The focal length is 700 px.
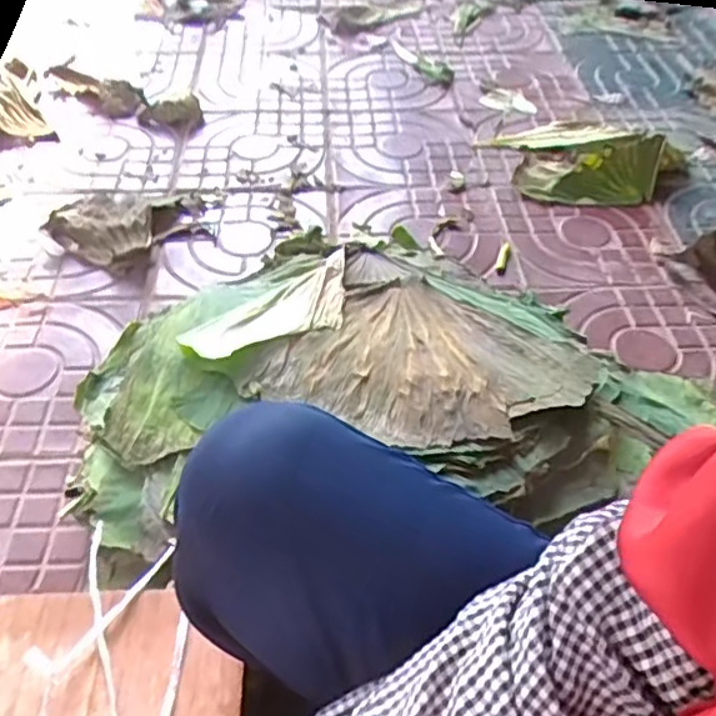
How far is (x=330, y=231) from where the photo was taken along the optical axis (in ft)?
3.985

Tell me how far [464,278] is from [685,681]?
79.1cm

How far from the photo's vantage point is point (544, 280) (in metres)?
1.162

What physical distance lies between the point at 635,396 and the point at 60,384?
2.655 feet

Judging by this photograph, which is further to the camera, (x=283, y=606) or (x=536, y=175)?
(x=536, y=175)

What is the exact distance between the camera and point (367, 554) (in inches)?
15.14

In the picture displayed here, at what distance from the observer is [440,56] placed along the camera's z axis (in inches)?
59.79

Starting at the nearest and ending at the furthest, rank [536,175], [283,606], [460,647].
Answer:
[460,647], [283,606], [536,175]

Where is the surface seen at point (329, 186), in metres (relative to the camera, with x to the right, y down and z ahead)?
(-0.054, -0.321, 1.304)

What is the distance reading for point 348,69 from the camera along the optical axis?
152.1 cm

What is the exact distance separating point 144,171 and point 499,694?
123.0cm

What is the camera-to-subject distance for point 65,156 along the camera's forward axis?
134.1 centimetres

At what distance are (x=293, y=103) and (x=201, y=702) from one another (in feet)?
4.136

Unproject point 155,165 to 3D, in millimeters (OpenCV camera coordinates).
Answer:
(-385, -366, 1325)

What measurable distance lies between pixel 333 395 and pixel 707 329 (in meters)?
0.674

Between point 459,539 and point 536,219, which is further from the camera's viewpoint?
point 536,219

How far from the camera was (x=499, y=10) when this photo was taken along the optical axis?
1515 mm

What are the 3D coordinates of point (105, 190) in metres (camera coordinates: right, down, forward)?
(-0.464, -0.308, 1.281)

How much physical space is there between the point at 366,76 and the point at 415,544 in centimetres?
131.3

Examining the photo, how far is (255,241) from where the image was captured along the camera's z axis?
118.8 cm

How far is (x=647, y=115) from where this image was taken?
1.406 m

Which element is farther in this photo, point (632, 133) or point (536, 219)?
point (632, 133)

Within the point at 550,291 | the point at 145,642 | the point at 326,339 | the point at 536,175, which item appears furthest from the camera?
the point at 536,175
